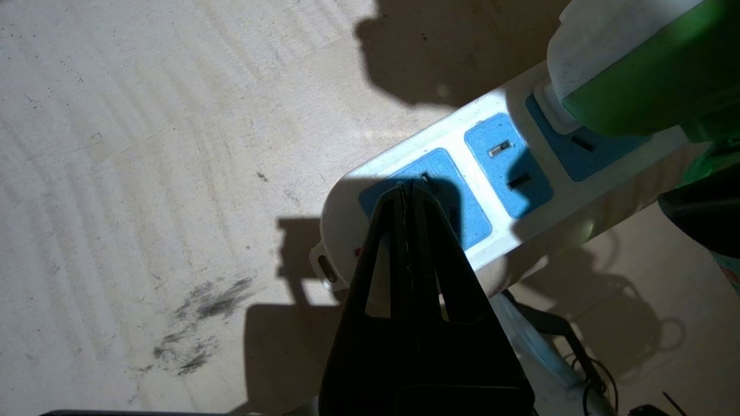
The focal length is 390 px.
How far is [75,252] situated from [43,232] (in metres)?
0.015

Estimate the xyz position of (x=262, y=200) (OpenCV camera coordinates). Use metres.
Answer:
(-0.045, -0.003, 0.163)

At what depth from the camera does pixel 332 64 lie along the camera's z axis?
0.169 meters

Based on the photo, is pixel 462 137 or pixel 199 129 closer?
pixel 462 137

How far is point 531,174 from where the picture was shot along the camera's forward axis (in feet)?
0.469

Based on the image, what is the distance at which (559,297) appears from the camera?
0.914 m

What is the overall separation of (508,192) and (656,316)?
1045 millimetres

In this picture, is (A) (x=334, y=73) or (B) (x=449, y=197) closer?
(B) (x=449, y=197)

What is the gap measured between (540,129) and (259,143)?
11.1cm

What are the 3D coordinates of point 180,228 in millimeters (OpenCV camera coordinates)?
(-77, 8, 159)

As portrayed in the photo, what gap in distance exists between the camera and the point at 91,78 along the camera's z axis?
0.162m

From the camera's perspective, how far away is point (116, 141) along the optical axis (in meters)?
0.160

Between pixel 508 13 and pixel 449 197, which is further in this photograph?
pixel 508 13

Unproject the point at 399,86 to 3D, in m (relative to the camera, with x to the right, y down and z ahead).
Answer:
(0.013, -0.052, 0.169)

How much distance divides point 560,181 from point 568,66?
52mm

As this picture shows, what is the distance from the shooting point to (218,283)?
159 mm

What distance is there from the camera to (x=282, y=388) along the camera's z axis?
0.158 m

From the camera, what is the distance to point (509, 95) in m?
0.143

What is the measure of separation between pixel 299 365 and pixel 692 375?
1.186m

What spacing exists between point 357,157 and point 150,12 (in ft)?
0.350

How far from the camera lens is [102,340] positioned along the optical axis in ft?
0.503
